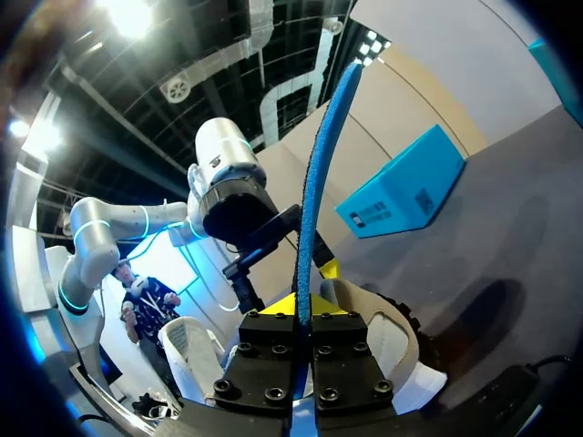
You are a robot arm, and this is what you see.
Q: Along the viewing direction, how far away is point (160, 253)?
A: 4.9 ft
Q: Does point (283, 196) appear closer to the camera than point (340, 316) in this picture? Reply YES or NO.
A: NO
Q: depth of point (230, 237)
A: 0.7 ft
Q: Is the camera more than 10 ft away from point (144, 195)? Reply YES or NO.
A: YES
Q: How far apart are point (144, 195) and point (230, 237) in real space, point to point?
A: 19.1 ft
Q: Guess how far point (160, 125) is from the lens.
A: 10.2 ft
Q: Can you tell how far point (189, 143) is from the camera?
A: 14.0 ft
